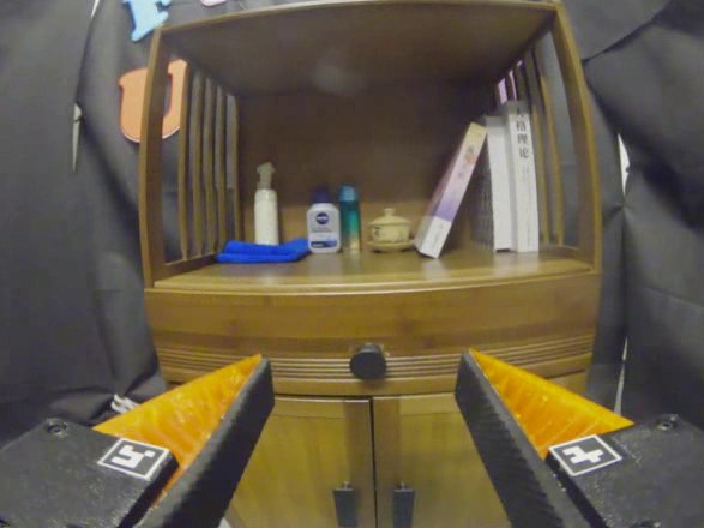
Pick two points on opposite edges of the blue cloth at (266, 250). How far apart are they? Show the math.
Real size ≈ 15.3 cm
Opposite edges: (219, 252), (308, 249)
Size in the image = √((308 - 219)² + (252 - 249)²) = 89 px
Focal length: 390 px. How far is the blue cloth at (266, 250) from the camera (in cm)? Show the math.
Distance from the camera = focal length · real size / size in the image = 390 · 15.3 / 89 = 67.0 cm
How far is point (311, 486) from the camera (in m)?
0.383
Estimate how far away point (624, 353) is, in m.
0.865
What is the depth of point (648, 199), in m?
0.846
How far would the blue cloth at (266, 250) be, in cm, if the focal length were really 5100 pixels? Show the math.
Distance from the camera = focal length · real size / size in the image = 5100 · 15.3 / 89 = 876.7 cm
